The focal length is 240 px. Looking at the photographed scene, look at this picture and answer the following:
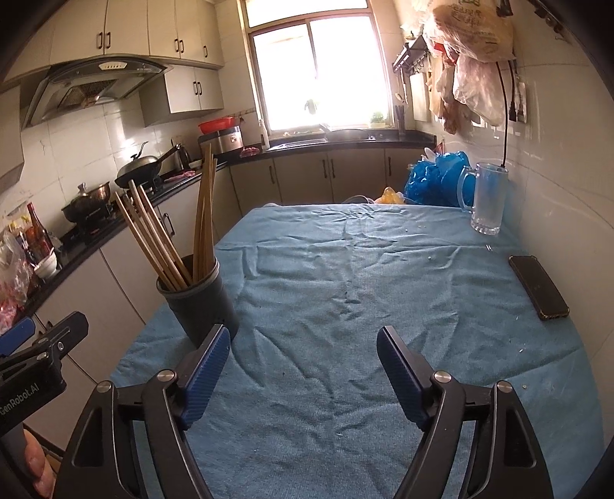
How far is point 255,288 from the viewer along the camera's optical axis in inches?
14.51

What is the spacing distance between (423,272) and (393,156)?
1221 millimetres

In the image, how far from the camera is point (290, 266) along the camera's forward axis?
15.98 inches

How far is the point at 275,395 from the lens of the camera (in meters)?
0.217

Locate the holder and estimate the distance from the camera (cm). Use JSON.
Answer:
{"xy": [195, 299], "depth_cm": 23.2}

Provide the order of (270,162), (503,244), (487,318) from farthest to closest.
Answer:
1. (270,162)
2. (503,244)
3. (487,318)

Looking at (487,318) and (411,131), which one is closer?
(487,318)

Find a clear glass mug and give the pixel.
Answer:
(485, 200)

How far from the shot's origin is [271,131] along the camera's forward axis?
6.364 feet

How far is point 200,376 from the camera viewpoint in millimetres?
75

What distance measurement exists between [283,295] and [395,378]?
26.7 cm

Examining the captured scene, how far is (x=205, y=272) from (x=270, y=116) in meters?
2.128

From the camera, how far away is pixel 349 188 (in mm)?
1475

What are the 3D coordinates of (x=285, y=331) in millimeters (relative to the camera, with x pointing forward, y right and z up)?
(290, -21, -84)

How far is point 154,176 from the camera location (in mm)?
1119

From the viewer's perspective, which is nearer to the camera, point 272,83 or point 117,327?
point 117,327

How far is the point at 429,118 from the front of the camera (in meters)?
1.147

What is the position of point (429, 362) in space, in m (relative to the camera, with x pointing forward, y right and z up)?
(0.217, 0.141, -0.107)

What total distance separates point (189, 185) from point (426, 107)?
1547 mm

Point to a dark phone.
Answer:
(537, 286)
